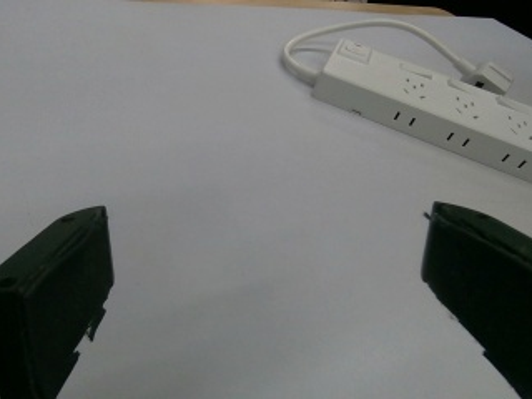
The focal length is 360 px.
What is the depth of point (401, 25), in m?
0.35
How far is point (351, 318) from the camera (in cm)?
16.6
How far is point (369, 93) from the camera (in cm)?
28.4
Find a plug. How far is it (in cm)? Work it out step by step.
Location: (489, 77)
Edge pixels: (474, 70), (510, 84)
Span in pixels = √((510 − 474)² + (84 − 70)²) = 39 px
Physical span ≈ 3.6 cm
Distance from the camera = focal length × physical span / span in pixels = 360 × 3.6 / 39 = 33.2 cm
